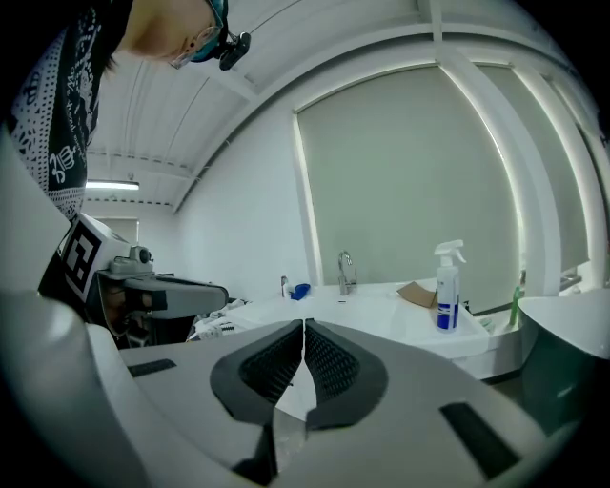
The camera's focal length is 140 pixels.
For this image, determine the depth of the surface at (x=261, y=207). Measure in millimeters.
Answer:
It's about 1222 millimeters away.
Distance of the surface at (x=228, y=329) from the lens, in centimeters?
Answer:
Looks like 92.9 centimeters.
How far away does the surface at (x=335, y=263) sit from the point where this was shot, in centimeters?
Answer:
Somewhere near 105.6 centimeters.
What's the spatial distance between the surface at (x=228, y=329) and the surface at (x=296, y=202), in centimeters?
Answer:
110.3 centimeters
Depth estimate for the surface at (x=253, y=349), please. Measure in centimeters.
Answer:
Roughly 6.3 centimeters.
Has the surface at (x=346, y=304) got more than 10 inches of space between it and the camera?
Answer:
Yes.
